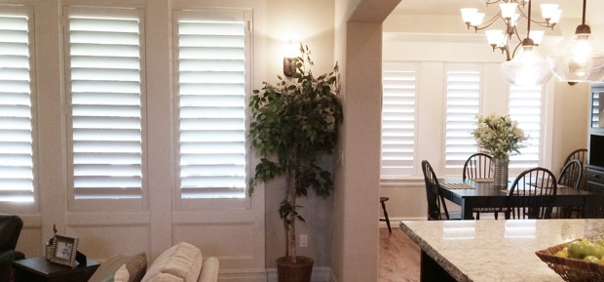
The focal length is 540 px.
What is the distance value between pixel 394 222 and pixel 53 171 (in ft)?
13.2

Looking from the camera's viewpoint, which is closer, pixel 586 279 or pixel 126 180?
pixel 586 279

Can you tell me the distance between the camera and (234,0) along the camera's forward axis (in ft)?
14.1

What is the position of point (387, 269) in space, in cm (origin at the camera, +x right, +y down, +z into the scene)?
(78, 118, 494)

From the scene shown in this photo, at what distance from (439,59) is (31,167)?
4.61m

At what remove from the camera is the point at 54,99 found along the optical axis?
13.8 feet

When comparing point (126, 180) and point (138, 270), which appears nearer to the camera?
point (138, 270)

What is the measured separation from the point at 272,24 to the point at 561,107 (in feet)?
13.7

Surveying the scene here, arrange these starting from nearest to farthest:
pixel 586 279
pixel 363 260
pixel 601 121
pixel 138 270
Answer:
pixel 586 279, pixel 138 270, pixel 363 260, pixel 601 121

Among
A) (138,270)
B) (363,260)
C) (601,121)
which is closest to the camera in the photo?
(138,270)

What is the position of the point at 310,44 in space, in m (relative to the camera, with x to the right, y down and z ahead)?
(0.07, -0.80, 4.42)

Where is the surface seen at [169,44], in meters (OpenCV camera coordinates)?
(-1.04, -0.76, 4.25)

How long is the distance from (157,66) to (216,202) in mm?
1182

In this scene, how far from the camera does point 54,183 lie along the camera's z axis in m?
4.28

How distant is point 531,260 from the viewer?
2.16 m

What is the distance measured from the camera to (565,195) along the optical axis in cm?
472

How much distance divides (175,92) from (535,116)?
15.1 feet

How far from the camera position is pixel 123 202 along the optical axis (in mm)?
4354

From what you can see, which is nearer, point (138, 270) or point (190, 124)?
point (138, 270)

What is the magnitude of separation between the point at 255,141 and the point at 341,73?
87cm

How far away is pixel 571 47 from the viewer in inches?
87.0

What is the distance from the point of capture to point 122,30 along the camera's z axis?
422 centimetres

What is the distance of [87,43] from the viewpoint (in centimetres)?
421
